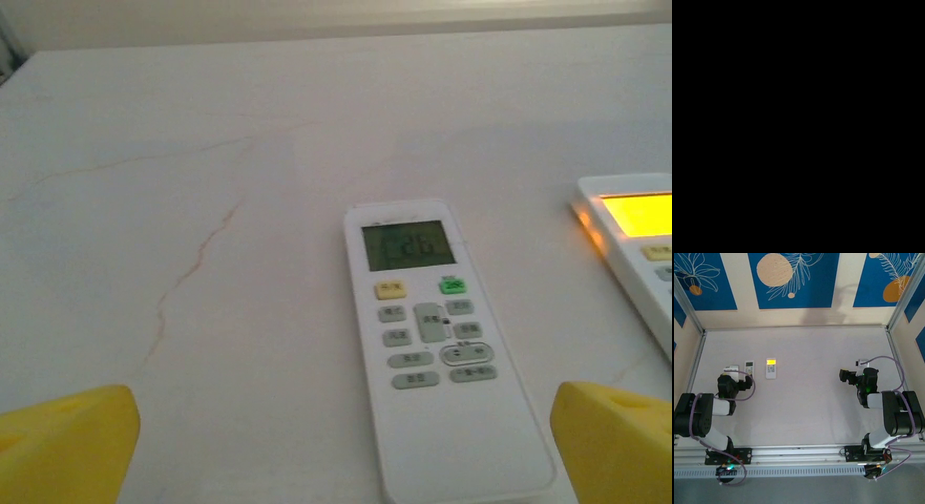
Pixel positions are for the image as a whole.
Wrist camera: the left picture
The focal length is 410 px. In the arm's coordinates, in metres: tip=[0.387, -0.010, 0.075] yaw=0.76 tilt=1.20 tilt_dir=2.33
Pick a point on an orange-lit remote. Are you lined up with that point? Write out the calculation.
Orange-lit remote: at (641, 253)
Going straight down, the gripper lands at: (344, 478)
Gap right in the picture ≈ 0.134 m
Gap up in the picture ≈ 0.085 m
Picture right, in the arm's axes = (cos(yaw), sin(yaw)) = (cos(0.76), sin(0.76)) = (0.725, 0.689)
Picture up, in the arm's axes = (-sin(yaw), cos(yaw)) = (-0.689, 0.725)
Move = gap right · picture right + gap up · picture up = 0.134 · (0.725, 0.689) + 0.085 · (-0.689, 0.725) = (0.039, 0.154) m
Goal = tip + move = (0.387, -0.010) + (0.039, 0.154) = (0.426, 0.144) m
Length of the move = √(0.039² + 0.154²) = 0.159 m
Lined up (within 0.02 m)? 0.159 ≥ 0.02, so no
